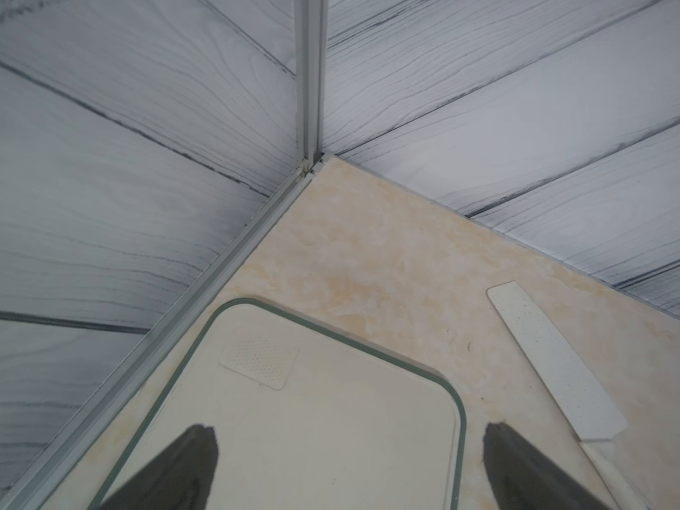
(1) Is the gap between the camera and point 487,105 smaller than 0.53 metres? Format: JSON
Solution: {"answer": true}
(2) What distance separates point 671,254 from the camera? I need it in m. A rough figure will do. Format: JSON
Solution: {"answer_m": 0.37}
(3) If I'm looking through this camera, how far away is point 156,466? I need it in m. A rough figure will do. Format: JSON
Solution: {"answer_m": 0.07}
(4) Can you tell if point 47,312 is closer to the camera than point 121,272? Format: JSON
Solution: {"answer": true}
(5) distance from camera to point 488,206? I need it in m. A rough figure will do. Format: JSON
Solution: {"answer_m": 0.42}
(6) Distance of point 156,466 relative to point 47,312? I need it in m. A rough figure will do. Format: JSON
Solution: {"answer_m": 0.26}
